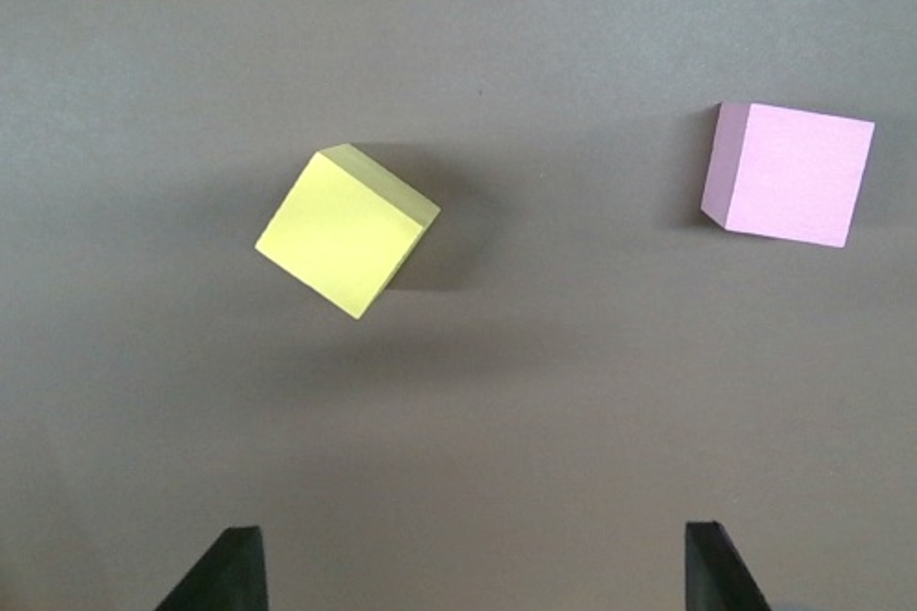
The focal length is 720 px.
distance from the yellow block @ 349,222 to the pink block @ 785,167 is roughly 0.21 m
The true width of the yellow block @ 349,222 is 0.06 m.
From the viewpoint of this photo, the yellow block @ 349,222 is 0.35 m away.
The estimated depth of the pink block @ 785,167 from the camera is 0.33 m.
